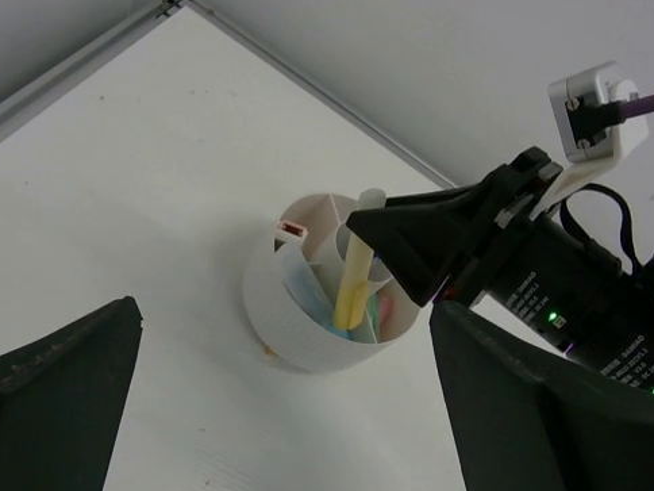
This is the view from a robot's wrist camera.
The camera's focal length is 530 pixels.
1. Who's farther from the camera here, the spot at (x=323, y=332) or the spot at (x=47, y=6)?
the spot at (x=47, y=6)
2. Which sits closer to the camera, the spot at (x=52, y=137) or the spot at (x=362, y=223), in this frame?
the spot at (x=362, y=223)
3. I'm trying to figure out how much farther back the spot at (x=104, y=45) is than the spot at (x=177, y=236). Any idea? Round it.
~5 inches
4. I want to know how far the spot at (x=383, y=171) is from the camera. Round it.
~28 inches
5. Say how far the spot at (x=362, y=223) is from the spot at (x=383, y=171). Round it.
~14 inches
